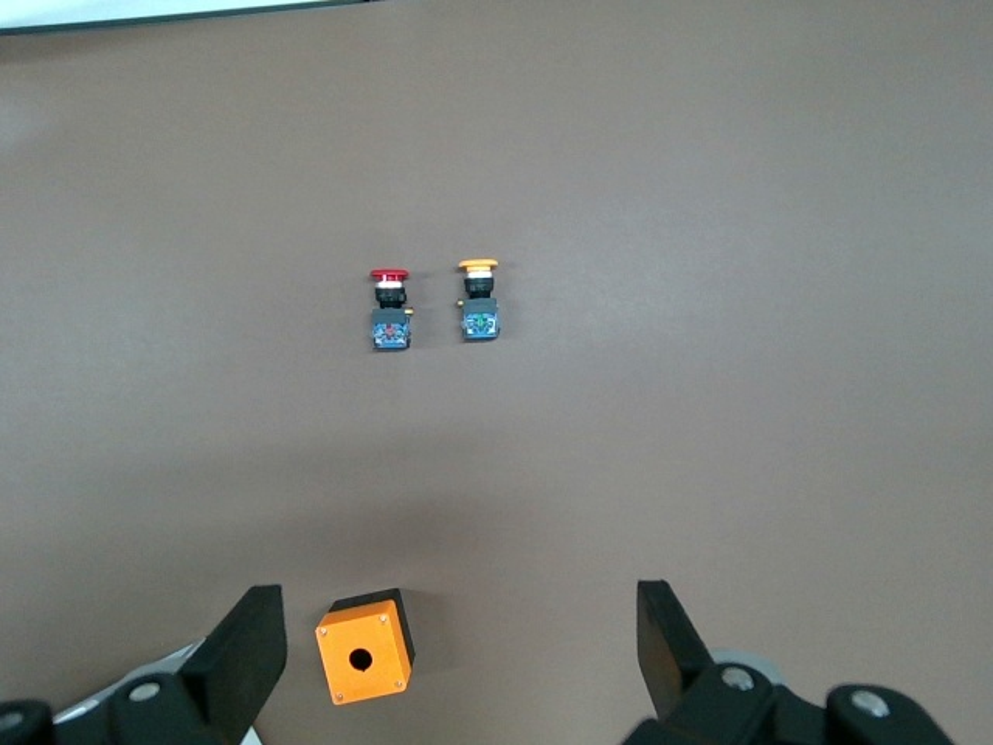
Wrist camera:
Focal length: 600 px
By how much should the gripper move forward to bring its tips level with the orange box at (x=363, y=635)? about 37.1 centimeters
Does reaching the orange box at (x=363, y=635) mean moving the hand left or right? left
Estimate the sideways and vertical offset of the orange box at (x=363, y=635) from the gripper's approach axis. 11.3 centimeters to the left and 22.8 centimeters down
